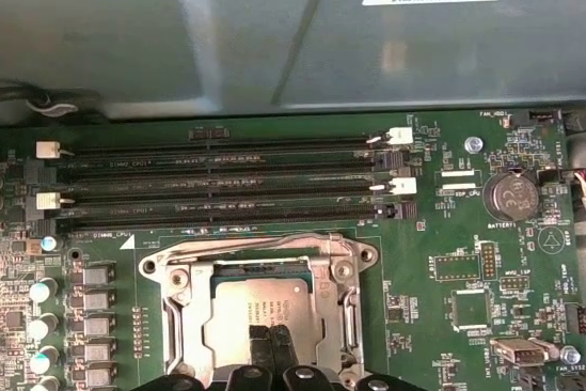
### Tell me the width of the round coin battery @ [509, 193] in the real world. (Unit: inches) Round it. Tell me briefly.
A gripper closing on the round coin battery @ [509, 193] needs an opening of about 1in.

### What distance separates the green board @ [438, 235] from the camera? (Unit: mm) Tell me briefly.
Looking through the camera, the green board @ [438, 235] is about 186mm away.

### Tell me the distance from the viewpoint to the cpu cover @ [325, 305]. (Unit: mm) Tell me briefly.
From the viewpoint of this photo, the cpu cover @ [325, 305] is 175mm away.

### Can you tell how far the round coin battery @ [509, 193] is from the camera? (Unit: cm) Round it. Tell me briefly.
The round coin battery @ [509, 193] lies at roughly 18cm from the camera.

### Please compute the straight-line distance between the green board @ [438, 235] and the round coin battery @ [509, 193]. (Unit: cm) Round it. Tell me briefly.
The distance of the green board @ [438, 235] from the round coin battery @ [509, 193] is about 4cm.

